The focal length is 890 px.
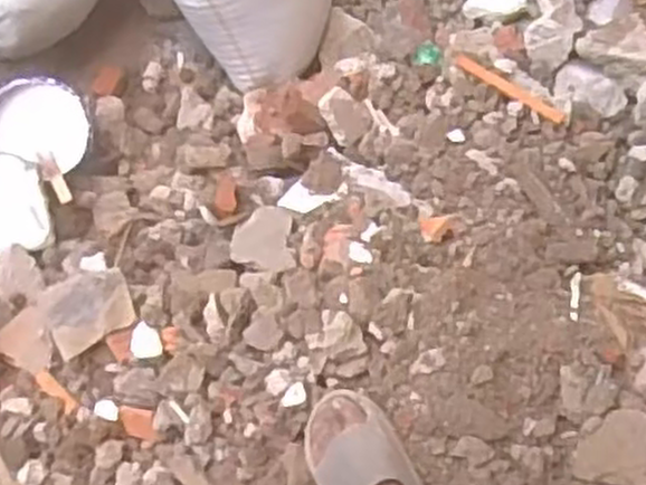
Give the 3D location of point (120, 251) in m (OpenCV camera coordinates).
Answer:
(-0.314, 0.014, 1.389)

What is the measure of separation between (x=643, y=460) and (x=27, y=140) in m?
1.03

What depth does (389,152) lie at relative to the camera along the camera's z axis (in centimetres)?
144.3

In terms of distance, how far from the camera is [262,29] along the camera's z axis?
1.45 meters

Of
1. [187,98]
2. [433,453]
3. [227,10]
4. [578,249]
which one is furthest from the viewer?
[187,98]

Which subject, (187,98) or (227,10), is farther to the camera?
(187,98)

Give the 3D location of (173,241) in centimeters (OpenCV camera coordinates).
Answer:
(-23.1, -0.1, 138.9)

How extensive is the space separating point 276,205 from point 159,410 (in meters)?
0.36

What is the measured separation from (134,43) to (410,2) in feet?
1.68

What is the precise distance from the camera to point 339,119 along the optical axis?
1.47 metres

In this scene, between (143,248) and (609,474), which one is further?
(143,248)

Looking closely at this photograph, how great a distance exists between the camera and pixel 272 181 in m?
1.39

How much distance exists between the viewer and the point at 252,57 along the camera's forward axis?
1.48 m

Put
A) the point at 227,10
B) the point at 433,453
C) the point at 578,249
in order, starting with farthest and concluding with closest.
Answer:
the point at 227,10, the point at 578,249, the point at 433,453

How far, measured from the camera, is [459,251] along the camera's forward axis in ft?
4.08

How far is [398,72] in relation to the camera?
150.1 cm

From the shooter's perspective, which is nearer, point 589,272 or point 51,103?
point 589,272

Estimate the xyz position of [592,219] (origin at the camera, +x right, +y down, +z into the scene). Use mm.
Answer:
(408, -35, 1328)

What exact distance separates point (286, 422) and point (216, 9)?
0.68m

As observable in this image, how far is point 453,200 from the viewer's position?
4.348ft

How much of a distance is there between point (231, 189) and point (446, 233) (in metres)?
0.35

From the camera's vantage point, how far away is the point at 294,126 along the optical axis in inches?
57.65

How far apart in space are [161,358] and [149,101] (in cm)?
58.0
